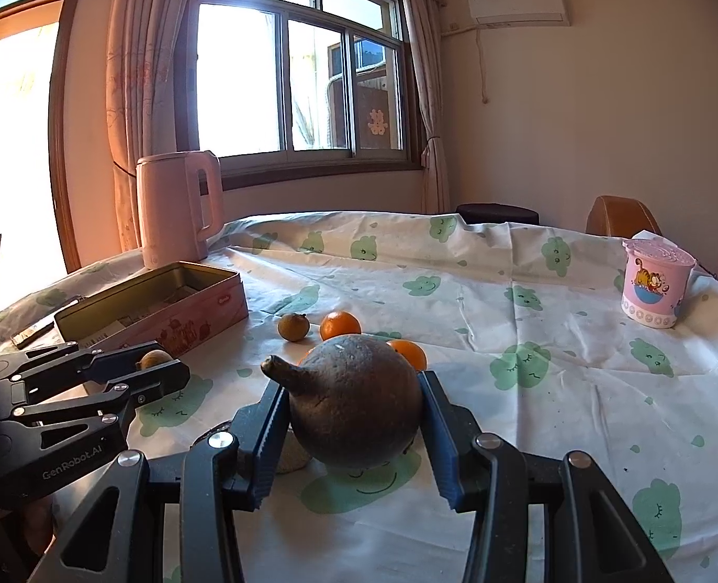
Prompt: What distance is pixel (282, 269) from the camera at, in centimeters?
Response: 44.6 centimeters or so.

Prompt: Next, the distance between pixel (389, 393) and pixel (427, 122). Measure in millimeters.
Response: Best guess: 2503 millimeters.

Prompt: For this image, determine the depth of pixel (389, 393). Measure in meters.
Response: Approximately 0.092 meters.

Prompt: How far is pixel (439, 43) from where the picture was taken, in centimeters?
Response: About 197.0 centimeters.

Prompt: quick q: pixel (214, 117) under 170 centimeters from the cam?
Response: yes

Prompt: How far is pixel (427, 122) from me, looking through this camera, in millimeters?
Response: Close to 2161 millimeters.

